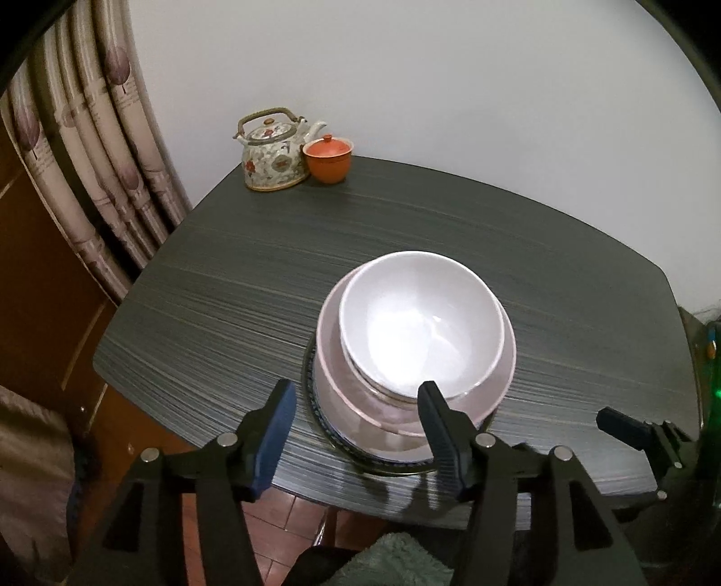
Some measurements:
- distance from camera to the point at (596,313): 10 in.
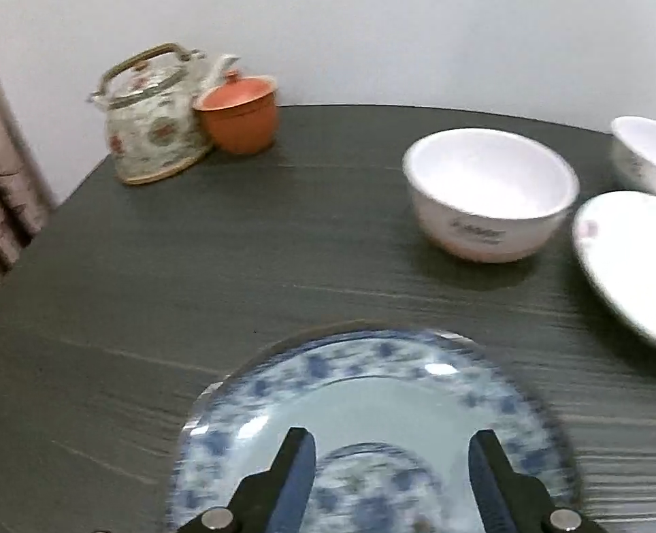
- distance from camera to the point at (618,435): 7 in.
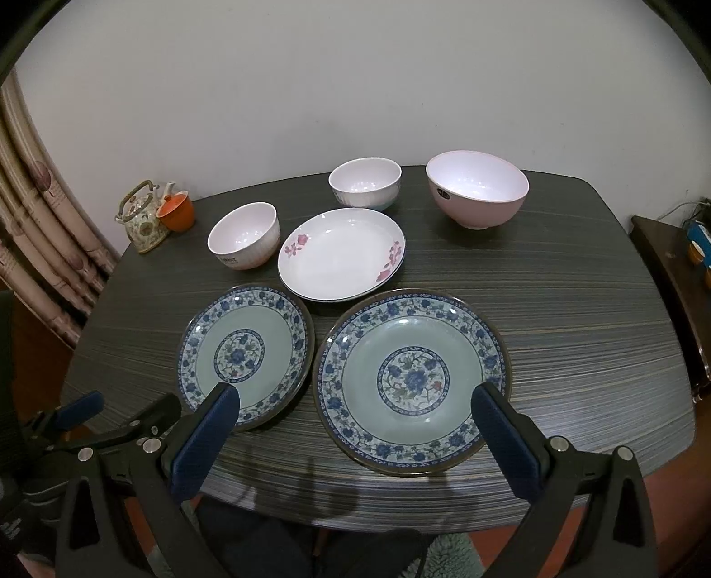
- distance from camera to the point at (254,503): 8 in.
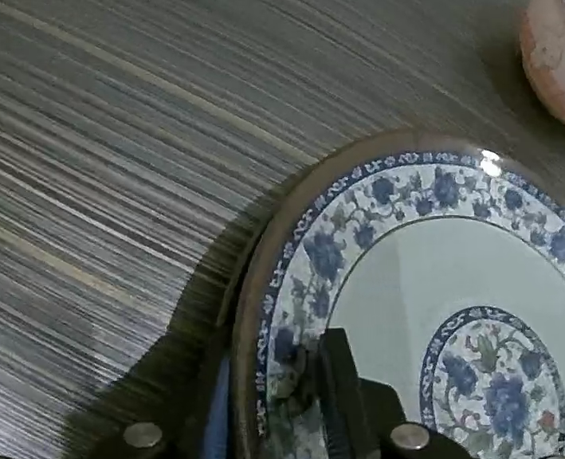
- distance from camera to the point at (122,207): 6 in.
